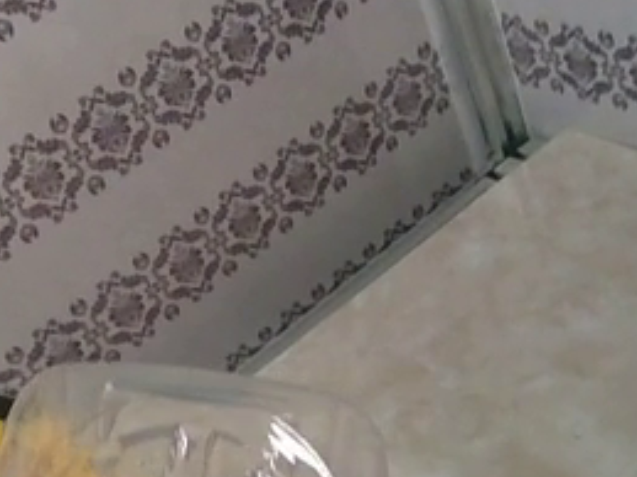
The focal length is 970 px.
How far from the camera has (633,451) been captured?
0.591 m

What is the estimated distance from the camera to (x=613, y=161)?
0.790 metres

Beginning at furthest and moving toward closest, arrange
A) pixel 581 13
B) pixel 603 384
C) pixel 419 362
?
1. pixel 581 13
2. pixel 419 362
3. pixel 603 384

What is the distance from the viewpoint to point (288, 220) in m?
0.807

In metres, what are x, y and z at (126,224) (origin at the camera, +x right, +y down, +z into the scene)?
(-0.144, -0.010, 0.716)

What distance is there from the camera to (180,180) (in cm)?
73.1

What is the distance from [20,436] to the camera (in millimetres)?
141

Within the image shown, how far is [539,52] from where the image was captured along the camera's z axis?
808mm

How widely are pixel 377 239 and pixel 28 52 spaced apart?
370mm

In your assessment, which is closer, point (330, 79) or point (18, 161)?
point (18, 161)

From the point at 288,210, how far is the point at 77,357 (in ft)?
0.690

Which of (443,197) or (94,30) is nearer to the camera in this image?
(94,30)

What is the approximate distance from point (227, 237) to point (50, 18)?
9.22 inches

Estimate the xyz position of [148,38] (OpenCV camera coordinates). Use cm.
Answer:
(-12.0, -14.2, 67.3)

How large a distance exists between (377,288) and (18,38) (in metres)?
0.333

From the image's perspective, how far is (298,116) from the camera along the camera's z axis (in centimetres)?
77.6

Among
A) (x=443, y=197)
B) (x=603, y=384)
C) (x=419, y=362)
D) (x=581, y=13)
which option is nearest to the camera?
(x=603, y=384)

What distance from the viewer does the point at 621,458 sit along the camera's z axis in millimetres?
591

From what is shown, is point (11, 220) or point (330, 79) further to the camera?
point (330, 79)

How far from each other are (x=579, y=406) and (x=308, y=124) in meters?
0.301

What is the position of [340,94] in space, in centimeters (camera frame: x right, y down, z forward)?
(1.6, -11.6, 79.4)

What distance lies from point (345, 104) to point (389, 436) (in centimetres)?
28.1

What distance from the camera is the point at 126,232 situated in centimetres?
71.8
